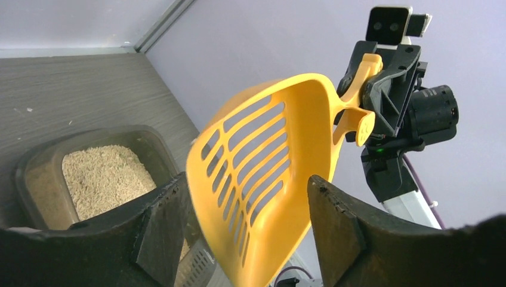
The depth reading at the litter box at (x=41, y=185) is 0.340 metres.
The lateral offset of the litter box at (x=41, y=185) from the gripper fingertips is 0.279 metres to the left.
